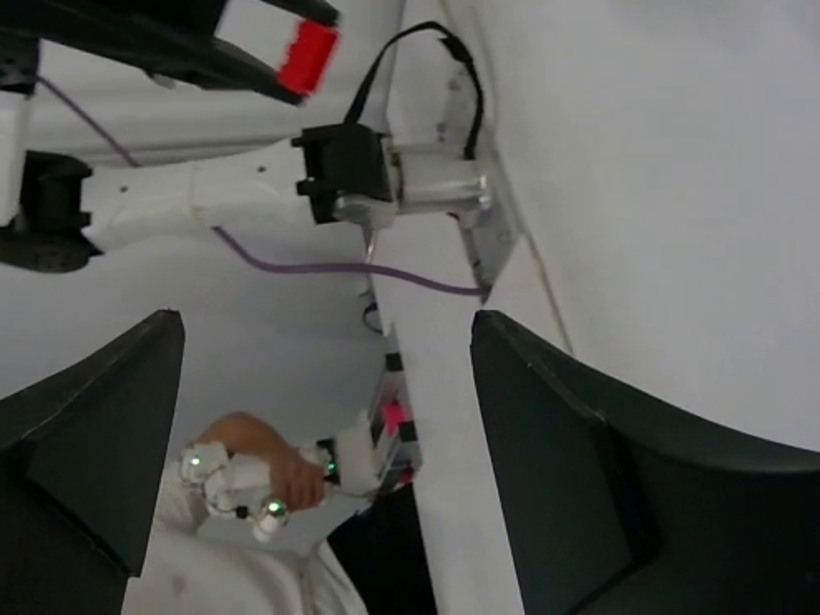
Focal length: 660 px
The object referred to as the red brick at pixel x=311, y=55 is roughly 2.5 centimeters long.
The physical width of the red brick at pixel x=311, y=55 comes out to 1.5 centimeters.
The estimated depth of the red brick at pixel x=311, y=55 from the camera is 22.3 centimeters.
